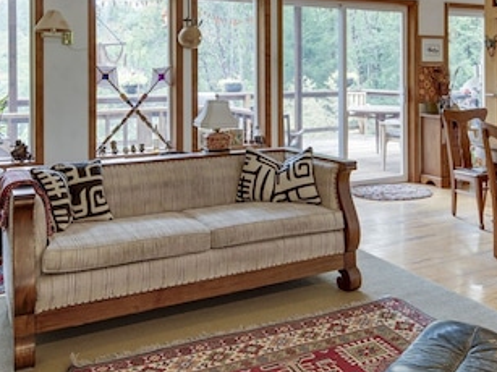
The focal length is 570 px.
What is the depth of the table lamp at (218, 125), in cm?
406.6
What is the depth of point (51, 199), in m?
3.13
